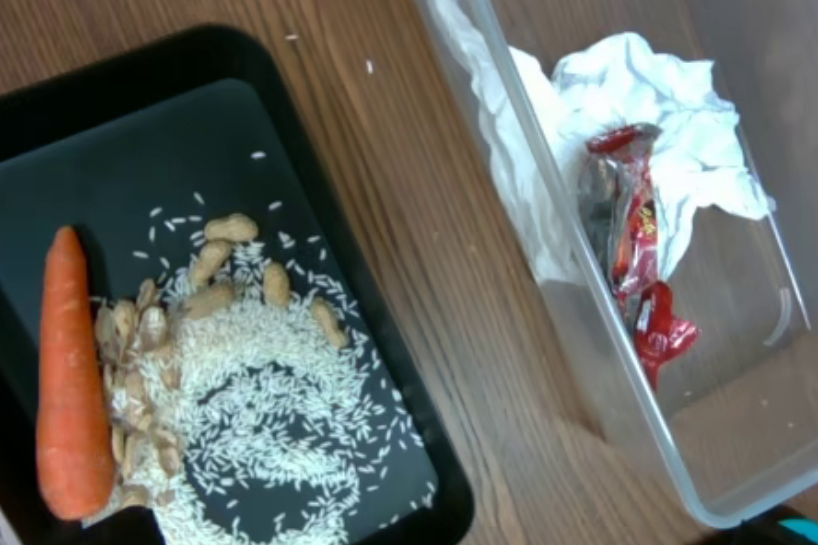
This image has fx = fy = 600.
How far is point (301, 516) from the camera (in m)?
0.317
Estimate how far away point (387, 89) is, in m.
0.317
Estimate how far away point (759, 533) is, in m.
0.089
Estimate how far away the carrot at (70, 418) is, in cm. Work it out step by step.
Actual size ≈ 12.7 cm
Edge pixels: (51, 245), (82, 518)
Size in the image = sqrt((82 - 51)^2 + (518 - 245)^2) = 275 px
Distance = focal length * actual size / size in the image = 600 * 12.7 / 275 = 27.7 cm
